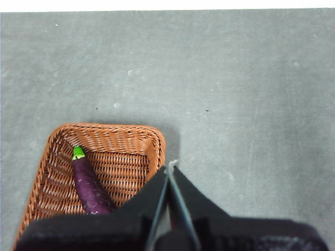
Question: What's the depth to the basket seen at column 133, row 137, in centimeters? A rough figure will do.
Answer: 40 cm.

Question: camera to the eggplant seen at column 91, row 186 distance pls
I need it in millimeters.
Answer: 360 mm.

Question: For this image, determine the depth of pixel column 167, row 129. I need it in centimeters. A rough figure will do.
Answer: 45 cm.

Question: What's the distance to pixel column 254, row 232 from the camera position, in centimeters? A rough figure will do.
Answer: 5 cm.

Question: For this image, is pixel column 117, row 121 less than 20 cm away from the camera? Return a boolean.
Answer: False

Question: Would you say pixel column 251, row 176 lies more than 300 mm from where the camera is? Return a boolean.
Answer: True

